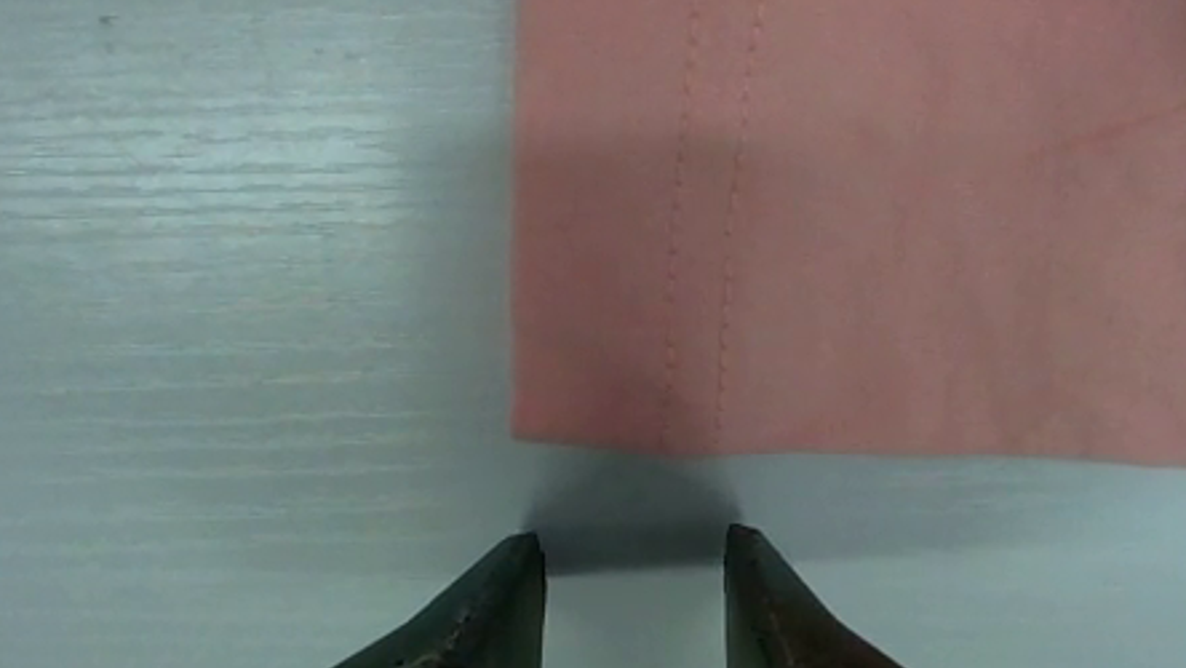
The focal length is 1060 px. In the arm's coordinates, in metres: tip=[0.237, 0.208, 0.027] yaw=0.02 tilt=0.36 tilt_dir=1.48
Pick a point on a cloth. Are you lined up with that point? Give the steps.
Cloth: pixel (976, 110)
Where the gripper would land: (633, 542)
Gap right in the image ≈ 0.040 m
Gap up in the image ≈ 0.061 m
Image right, in the arm's axes = (cos(yaw), sin(yaw)) = (cos(0.02), sin(0.02)) = (1.000, 0.020)
Image up, in the arm's axes = (-sin(yaw), cos(yaw)) = (-0.020, 1.000)
Move = gap right × image right + gap up × image up = 0.040 × (1.000, 0.020) + 0.061 × (-0.020, 1.000) = (0.039, 0.062) m
Target = tip + move = (0.237, 0.208) + (0.039, 0.062) = (0.276, 0.270) m
Length of the move = √(0.039² + 0.062²) = 0.073 m
Lined up (within 0.02 m)? 0.073 ≥ 0.02, so no
